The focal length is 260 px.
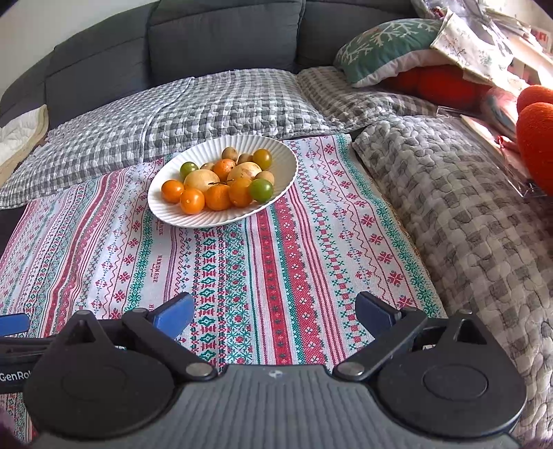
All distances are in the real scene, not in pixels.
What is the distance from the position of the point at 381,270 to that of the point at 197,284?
0.642 feet

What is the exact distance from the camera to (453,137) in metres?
0.314

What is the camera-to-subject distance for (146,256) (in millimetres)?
302

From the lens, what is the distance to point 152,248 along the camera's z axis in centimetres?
31.0

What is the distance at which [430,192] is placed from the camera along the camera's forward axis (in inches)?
10.61

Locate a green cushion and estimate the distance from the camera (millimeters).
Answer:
(383,45), 391 millimeters

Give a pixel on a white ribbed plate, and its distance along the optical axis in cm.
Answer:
(279, 165), 34.8 cm

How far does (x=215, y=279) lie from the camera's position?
0.272 metres

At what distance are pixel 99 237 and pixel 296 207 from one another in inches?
11.62

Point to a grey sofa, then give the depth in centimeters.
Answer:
[221, 37], 67.9 centimeters

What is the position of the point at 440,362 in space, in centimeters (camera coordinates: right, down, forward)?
(4.3, 3.3, 5.1)

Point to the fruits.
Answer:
[221,181]

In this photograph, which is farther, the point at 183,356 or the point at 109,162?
the point at 109,162

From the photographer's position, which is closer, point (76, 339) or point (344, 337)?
point (76, 339)

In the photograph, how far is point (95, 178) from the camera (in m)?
0.445

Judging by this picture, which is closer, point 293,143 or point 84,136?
point 293,143

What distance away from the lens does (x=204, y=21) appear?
0.645 meters

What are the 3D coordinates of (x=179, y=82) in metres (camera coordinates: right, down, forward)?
(-0.326, -0.524, 0.730)

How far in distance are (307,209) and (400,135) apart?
0.195 m

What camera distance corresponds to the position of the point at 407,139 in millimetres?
325

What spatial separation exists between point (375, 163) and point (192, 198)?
10.77 inches
